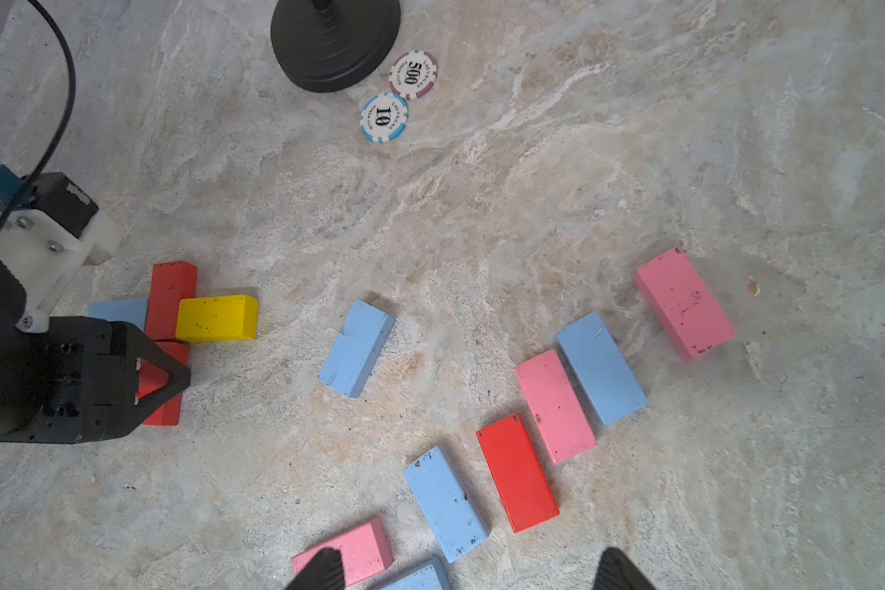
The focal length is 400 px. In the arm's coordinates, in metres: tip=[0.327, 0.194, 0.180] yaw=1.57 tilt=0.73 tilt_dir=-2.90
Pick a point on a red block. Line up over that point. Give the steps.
Red block: pixel (511, 458)
Going straight down, the gripper lands at: (521, 489)
Gap right in the image ≈ -0.006 m
Gap up in the image ≈ 0.016 m
Image right, in the arm's axes = (cos(yaw), sin(yaw)) = (cos(1.57), sin(1.57)) = (0.001, 1.000)
Image up, in the arm's axes = (-sin(yaw), cos(yaw)) = (-1.000, 0.001)
Move = gap right × image right + gap up × image up = -0.006 × (0.001, 1.000) + 0.016 × (-1.000, 0.001) = (-0.016, -0.006) m
Goal = tip + move = (0.327, 0.194) + (-0.016, -0.006) = (0.311, 0.188) m
Distance to move = √((-0.016)² + (-0.006)²) = 0.017 m
Lined up before the move (within 0.02 m)? 0.017 < 0.02, so yes
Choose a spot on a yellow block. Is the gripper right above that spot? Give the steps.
Yellow block: pixel (213, 318)
Going straight down, the gripper lands at: (521, 489)
Gap right in the image ≈ -0.233 m
Gap up in the image ≈ 0.110 m
Image right, in the arm's axes = (cos(yaw), sin(yaw)) = (cos(1.57), sin(1.57)) = (0.001, 1.000)
Image up, in the arm's axes = (-sin(yaw), cos(yaw)) = (-1.000, 0.001)
Move = gap right × image right + gap up × image up = -0.233 × (0.001, 1.000) + 0.110 × (-1.000, 0.001) = (-0.110, -0.233) m
Goal = tip + move = (0.327, 0.194) + (-0.110, -0.233) = (0.217, -0.039) m
Distance to move = √((-0.110)² + (-0.233)²) = 0.258 m
Lined up (within 0.02 m)? 0.258 ≥ 0.02, so no
